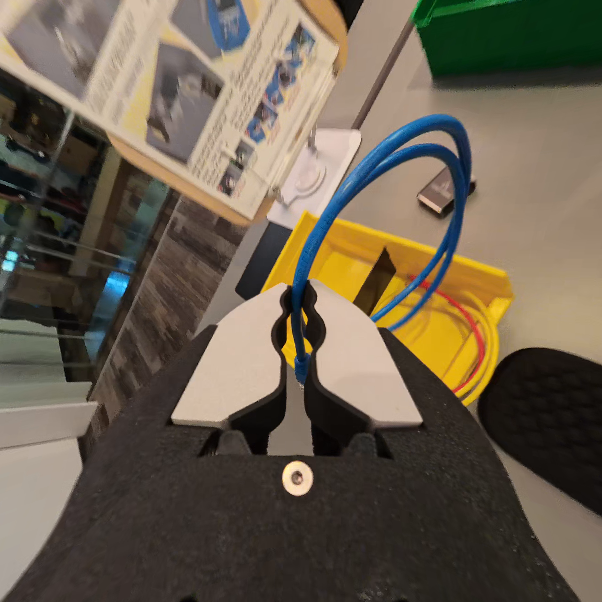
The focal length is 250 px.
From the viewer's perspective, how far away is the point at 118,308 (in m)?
2.862

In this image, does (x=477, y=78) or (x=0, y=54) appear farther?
(x=477, y=78)

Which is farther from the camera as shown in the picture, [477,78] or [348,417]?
[477,78]

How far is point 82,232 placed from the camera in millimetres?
3671

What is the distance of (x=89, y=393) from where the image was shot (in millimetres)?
2857

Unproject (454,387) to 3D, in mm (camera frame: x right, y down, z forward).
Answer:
(174, 98, 287)

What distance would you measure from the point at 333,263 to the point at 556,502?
15.87 inches

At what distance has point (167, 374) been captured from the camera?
75 millimetres

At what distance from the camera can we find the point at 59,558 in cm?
4.2

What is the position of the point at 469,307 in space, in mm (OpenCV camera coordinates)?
(213, 8, 320)

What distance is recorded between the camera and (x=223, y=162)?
0.370 m

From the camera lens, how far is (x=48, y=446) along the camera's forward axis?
95.59 inches

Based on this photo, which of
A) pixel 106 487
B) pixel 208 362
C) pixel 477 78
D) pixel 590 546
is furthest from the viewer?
pixel 477 78

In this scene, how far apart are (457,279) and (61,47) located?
51.6 centimetres

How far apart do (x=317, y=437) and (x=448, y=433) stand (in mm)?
388

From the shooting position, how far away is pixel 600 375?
249 millimetres

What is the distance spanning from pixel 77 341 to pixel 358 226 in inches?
173.39

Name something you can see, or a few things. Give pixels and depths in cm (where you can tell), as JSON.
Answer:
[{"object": "blue ethernet cord", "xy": [329, 208]}, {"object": "yellow bin", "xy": [485, 277], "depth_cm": 26.0}, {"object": "black switch", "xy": [438, 192], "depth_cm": 37.3}]
